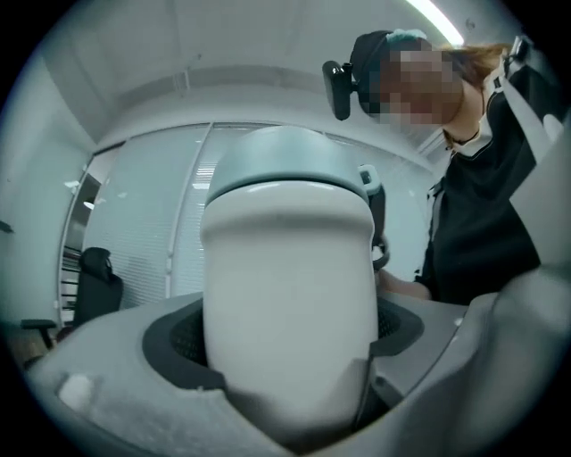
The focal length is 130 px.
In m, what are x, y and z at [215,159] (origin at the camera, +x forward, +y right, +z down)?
(0.868, -0.527, -0.495)

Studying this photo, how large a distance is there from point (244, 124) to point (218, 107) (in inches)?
17.94

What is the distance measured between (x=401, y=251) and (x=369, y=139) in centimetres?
131.4

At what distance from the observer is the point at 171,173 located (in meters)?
0.765

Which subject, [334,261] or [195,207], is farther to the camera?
[195,207]

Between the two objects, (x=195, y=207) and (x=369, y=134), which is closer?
(x=195, y=207)

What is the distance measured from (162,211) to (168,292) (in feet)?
1.612

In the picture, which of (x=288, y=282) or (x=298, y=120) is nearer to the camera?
(x=288, y=282)

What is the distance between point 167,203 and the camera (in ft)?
2.297

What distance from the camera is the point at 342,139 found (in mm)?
1194

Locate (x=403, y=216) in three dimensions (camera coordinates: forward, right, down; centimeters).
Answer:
(102.7, 108.9, -9.2)

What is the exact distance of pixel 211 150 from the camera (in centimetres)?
89.0

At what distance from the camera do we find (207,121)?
3.115 ft

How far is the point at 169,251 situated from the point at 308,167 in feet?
2.921

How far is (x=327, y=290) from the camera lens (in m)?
0.053

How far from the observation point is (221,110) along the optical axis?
40.78 inches

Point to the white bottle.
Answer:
[285,312]

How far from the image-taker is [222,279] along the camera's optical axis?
0.058 meters
